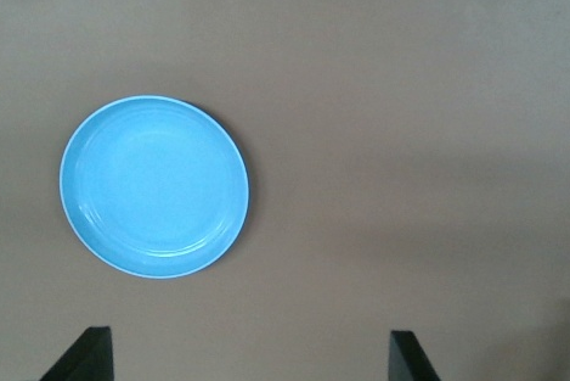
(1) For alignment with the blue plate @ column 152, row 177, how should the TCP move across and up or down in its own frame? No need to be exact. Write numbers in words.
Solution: thirteen centimetres left, then one centimetre up
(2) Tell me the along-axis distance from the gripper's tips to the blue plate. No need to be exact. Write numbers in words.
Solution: thirty-five centimetres
